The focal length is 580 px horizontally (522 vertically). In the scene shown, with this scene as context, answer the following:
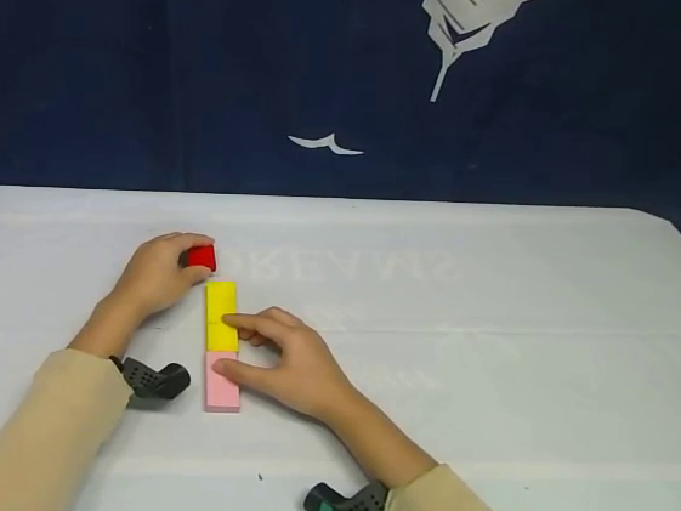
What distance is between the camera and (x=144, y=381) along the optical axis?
46.8 cm

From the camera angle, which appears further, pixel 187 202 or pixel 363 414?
pixel 187 202

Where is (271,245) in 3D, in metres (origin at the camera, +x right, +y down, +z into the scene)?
(-0.078, -0.011, 0.678)

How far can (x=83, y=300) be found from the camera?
1.848ft

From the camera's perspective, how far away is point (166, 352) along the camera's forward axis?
542mm

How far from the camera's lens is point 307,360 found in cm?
51.9

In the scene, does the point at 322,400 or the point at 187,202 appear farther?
the point at 187,202

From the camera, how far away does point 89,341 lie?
465mm

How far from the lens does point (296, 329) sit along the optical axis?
0.541 m

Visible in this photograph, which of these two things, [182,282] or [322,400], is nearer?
[322,400]

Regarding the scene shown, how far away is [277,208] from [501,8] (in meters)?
0.321

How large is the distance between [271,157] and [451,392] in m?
0.327

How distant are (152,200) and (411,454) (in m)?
0.406

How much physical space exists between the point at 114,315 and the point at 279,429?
0.587 feet

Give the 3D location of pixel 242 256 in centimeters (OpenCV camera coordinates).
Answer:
(-10.8, 0.3, 66.0)

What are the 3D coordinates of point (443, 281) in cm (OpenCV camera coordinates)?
(10.6, 3.0, 69.6)

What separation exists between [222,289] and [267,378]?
5.14 inches

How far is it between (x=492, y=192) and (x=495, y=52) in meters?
0.233

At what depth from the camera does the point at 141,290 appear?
0.511 metres

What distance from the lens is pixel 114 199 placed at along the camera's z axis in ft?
2.195

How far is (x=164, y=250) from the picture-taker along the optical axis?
54.7 cm
